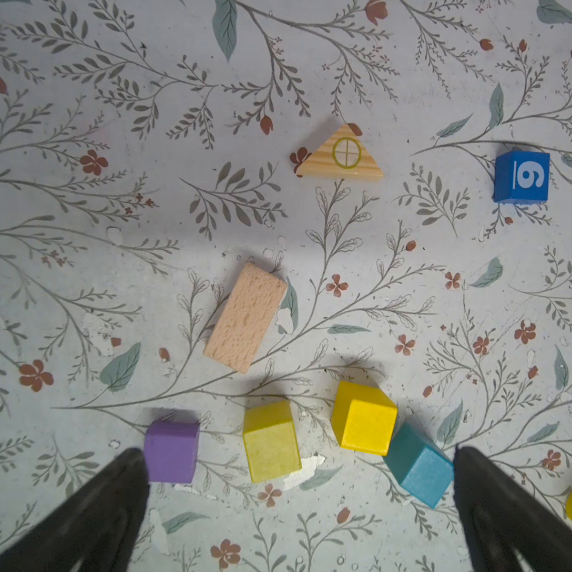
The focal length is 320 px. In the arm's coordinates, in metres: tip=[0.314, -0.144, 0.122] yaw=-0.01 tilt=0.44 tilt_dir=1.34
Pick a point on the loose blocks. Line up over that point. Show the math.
Loose blocks: pixel (362, 418)
Going straight down, the gripper lands at: (282, 356)
Offset right in the picture ≈ 0.047 m
Offset up in the picture ≈ -0.030 m
Picture right, in the arm's axes = (cos(yaw), sin(yaw)) = (cos(-0.01), sin(-0.01)) = (1.000, -0.010)
Picture up, in the arm's axes = (-sin(yaw), cos(yaw)) = (0.010, 1.000)
Move = offset right · picture right + offset up · picture up = 0.047 · (1.000, -0.010) + (-0.030) · (0.010, 1.000) = (0.047, -0.030) m
New position = tip + move = (0.314, -0.144) + (0.047, -0.030) = (0.361, -0.174) m
Distance to move = √(0.047² + (-0.030)²) = 0.056 m
Lined up already (within 0.02 m)? 0.056 ≥ 0.02, so no
